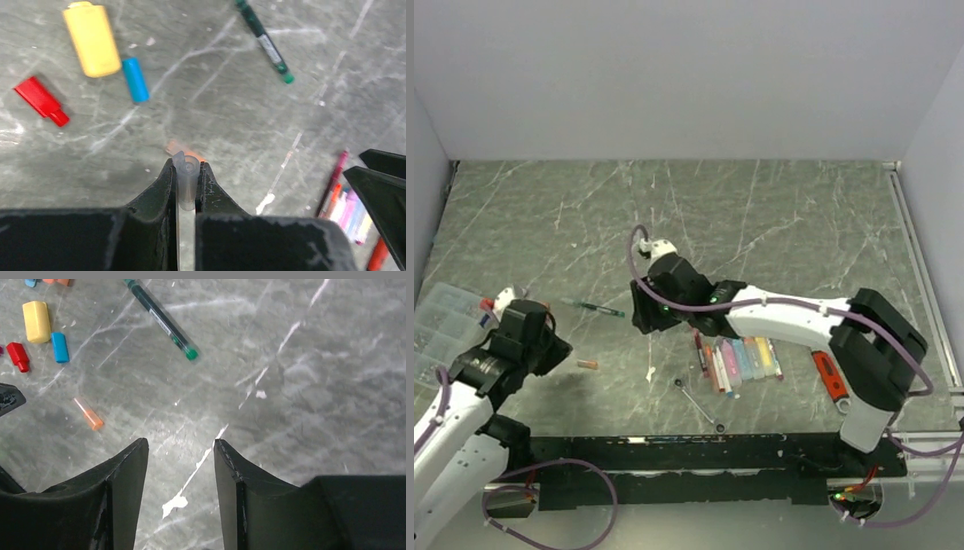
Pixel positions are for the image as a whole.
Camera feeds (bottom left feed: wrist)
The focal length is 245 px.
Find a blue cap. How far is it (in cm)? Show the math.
Pixel: (59, 347)
Endpoints: (57, 332), (62, 362)
Apparent span = √((62 - 57)² + (362 - 332)²) = 30 px
Real span ≈ 3.2 cm
Distance from the camera = focal length · real span / apparent span = 245 · 3.2 / 30 = 26.1 cm
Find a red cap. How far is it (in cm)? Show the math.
Pixel: (18, 355)
Endpoints: (12, 342), (25, 372)
Apparent span = √((25 - 12)² + (372 - 342)²) = 33 px
Real span ≈ 3.6 cm
Distance from the camera = focal length · real span / apparent span = 245 · 3.6 / 33 = 26.7 cm
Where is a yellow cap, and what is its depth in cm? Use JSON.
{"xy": [37, 321], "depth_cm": 25.0}
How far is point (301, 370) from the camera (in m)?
0.192
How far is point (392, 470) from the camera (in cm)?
17.8
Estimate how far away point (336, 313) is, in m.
0.181
